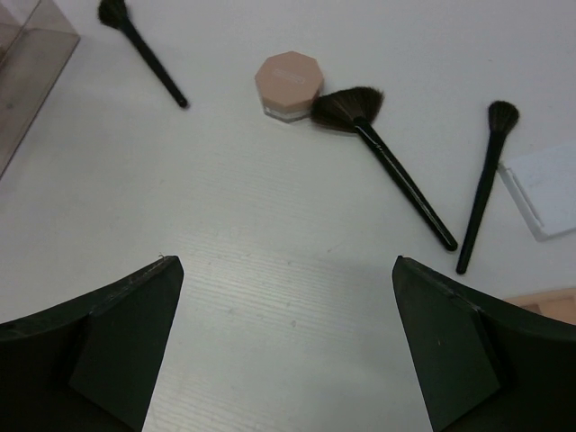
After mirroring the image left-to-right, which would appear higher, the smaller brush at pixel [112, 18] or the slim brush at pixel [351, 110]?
the smaller brush
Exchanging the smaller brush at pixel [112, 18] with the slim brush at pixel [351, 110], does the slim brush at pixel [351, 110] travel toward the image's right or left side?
left
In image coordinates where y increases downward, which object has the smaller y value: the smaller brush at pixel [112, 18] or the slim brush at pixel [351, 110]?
the smaller brush
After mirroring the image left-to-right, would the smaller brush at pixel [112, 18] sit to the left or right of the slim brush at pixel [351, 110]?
right
